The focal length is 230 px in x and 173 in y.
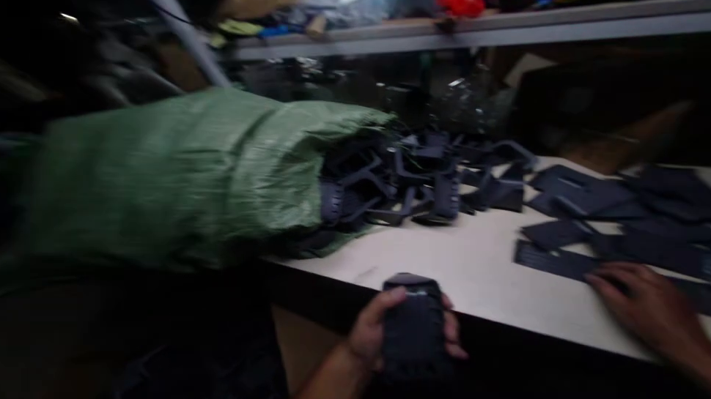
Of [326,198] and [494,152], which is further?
[494,152]

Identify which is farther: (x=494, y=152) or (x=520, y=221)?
(x=494, y=152)

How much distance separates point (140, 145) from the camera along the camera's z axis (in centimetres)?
52.9

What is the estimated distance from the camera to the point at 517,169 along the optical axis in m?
0.565

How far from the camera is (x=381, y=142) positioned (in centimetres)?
57.7

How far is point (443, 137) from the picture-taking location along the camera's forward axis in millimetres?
611

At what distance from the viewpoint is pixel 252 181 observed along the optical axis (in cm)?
39.6

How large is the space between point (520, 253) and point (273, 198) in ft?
1.611

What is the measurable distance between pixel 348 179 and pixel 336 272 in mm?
255

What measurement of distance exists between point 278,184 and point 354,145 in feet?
0.771

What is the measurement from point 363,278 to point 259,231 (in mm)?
224

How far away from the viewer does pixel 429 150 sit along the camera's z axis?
0.566 meters

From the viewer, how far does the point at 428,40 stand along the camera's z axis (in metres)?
0.385

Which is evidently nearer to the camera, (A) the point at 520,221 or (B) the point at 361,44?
(B) the point at 361,44

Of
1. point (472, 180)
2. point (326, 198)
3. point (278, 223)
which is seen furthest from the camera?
point (472, 180)

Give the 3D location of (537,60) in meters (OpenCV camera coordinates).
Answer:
(0.958, -0.972, 1.078)

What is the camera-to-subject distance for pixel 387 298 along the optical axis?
0.888 feet

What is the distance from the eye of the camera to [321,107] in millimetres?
502

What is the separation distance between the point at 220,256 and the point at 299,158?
0.278m

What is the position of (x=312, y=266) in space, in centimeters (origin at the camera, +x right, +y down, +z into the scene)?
(-8.8, 18.6, 51.5)

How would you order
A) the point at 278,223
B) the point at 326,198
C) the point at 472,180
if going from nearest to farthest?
1. the point at 278,223
2. the point at 326,198
3. the point at 472,180

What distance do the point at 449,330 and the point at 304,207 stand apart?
31.7 centimetres

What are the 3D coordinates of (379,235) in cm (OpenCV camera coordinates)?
(5.6, 10.8, 53.9)
